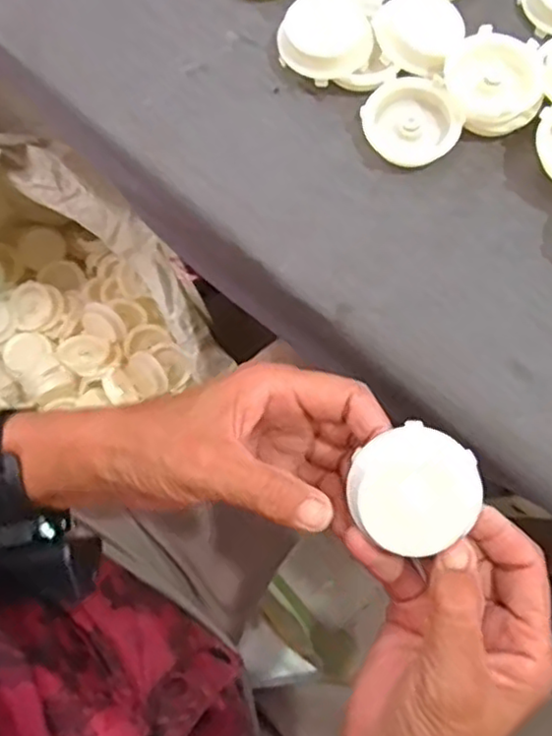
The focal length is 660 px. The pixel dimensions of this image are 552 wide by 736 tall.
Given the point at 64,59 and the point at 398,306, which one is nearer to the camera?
the point at 398,306

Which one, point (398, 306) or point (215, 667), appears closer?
point (398, 306)

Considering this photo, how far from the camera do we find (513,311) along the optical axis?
376 mm

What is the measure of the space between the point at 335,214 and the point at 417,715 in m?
0.262

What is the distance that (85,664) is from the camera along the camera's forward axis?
1.201ft

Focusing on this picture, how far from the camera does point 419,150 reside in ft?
1.284

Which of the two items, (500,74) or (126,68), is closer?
(500,74)

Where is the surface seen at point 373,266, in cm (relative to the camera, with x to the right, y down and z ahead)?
(5.8, -6.1, 38.6)

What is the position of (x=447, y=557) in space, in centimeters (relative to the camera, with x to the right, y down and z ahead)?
(7.5, 8.2, 29.0)

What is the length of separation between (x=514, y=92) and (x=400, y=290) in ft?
0.441

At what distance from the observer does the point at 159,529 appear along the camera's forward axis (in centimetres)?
49.4

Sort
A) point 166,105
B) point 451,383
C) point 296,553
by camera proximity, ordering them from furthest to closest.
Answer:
point 296,553, point 166,105, point 451,383

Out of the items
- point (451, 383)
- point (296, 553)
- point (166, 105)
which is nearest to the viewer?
point (451, 383)

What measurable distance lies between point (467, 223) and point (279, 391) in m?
0.169

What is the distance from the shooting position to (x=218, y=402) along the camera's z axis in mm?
310

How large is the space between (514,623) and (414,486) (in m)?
0.076

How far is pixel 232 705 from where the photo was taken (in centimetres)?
42.4

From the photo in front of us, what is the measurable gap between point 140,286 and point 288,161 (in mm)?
485

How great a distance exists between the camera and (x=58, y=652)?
1.189 feet

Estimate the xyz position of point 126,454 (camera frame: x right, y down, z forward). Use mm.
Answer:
(-67, 38, 311)

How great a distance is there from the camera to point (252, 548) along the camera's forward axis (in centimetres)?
53.9

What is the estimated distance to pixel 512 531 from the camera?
30.1cm

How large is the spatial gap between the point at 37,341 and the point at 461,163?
0.595m
